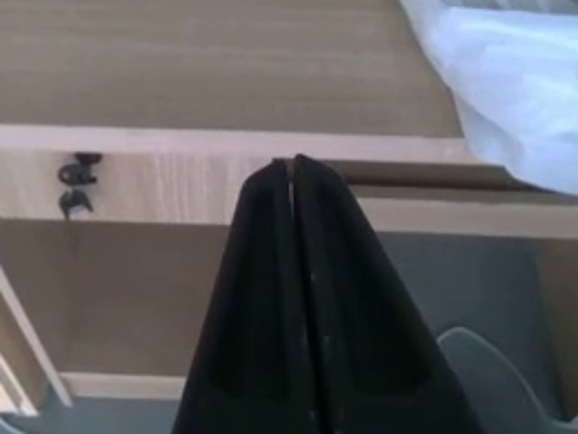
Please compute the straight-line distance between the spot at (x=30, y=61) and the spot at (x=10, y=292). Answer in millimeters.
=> 319 millimeters
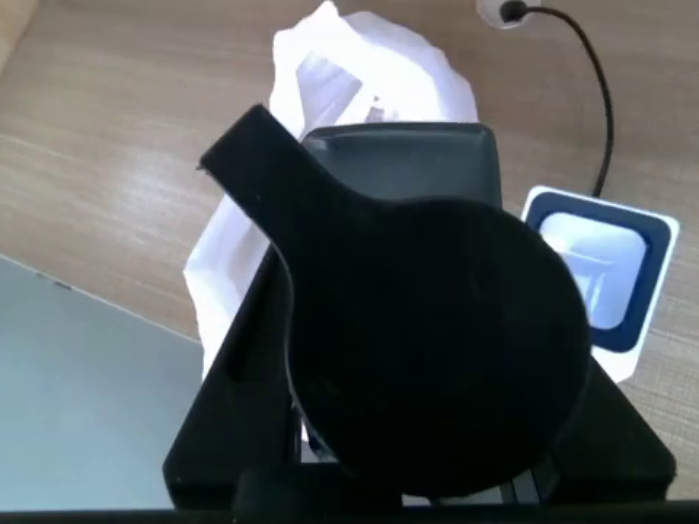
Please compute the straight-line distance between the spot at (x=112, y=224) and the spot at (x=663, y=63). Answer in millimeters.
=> 515 millimeters
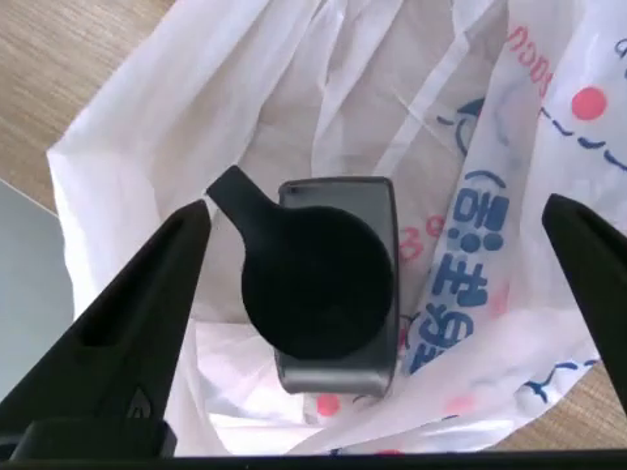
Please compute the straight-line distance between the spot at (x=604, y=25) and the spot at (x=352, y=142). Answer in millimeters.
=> 107 millimeters
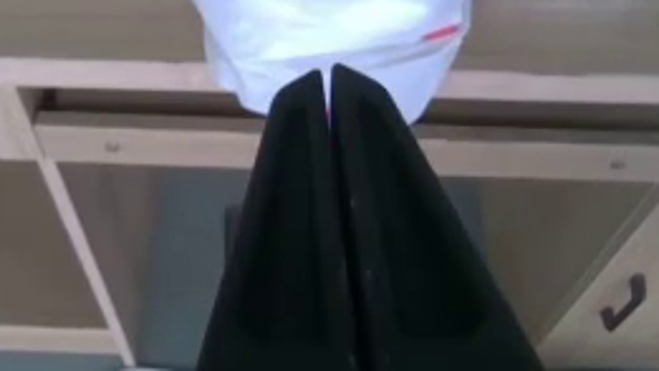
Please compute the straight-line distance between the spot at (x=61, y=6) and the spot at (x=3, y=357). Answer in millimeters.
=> 707 millimeters
